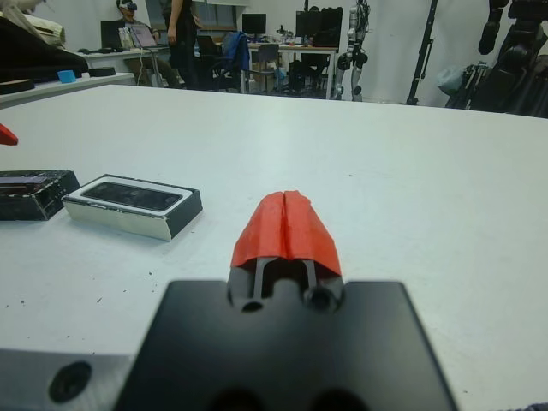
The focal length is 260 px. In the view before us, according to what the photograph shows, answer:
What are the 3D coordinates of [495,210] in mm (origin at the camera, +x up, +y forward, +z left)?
(11, 238, -200)

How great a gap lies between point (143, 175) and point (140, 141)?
130 millimetres

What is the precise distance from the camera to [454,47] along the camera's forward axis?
87.28 inches

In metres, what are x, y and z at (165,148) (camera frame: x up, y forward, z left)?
(0.108, 0.375, 0.171)

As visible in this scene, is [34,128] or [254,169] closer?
[254,169]

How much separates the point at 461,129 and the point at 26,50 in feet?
4.086

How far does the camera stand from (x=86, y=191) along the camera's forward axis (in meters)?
0.223

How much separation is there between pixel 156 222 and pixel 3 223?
5.59 inches

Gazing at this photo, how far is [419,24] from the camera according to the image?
232.7 cm

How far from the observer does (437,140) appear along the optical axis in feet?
1.302

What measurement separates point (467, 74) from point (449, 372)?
234.9cm

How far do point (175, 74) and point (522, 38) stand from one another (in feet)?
7.937

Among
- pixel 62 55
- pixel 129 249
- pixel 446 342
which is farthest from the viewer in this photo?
pixel 62 55

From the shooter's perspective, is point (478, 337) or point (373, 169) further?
point (373, 169)

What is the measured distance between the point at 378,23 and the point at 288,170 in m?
2.985

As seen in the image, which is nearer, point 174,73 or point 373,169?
point 373,169

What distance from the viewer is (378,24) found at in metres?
2.456

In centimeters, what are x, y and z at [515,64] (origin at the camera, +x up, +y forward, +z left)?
(65.1, 102.2, -96.4)

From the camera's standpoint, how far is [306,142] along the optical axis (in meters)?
0.388

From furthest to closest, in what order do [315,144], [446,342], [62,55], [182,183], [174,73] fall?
1. [174,73]
2. [62,55]
3. [315,144]
4. [182,183]
5. [446,342]

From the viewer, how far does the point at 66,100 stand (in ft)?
2.069

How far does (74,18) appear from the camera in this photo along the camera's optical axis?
186.1 centimetres

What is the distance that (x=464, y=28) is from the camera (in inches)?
83.97
